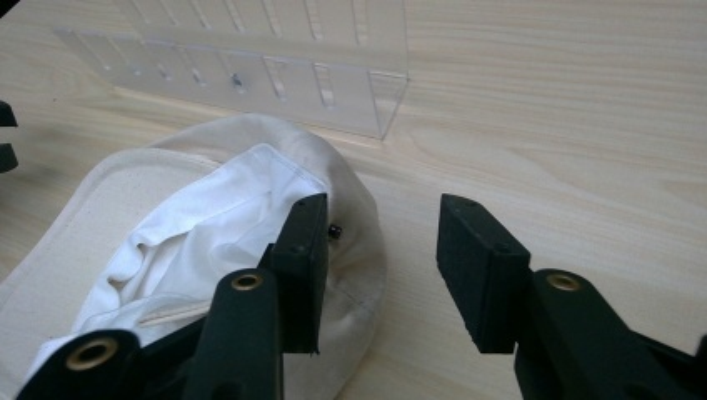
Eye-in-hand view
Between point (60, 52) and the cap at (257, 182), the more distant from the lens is point (60, 52).
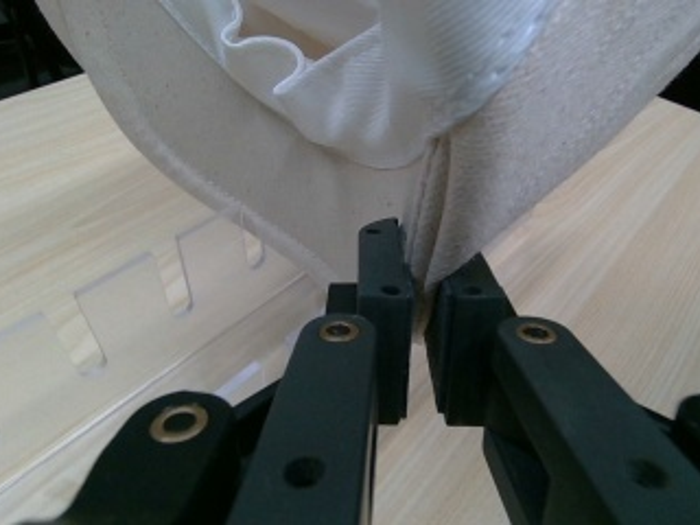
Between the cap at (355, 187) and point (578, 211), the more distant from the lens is point (578, 211).
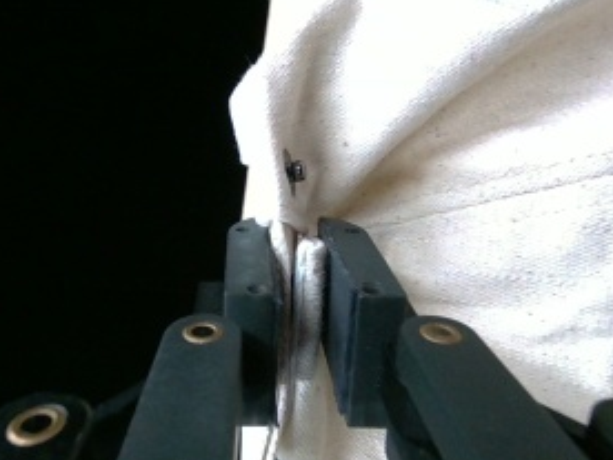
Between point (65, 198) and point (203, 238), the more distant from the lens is point (203, 238).
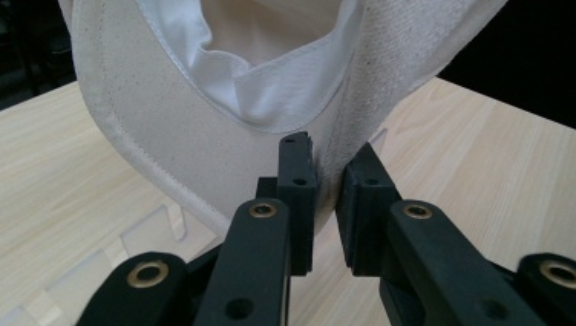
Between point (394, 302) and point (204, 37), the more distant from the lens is point (204, 37).
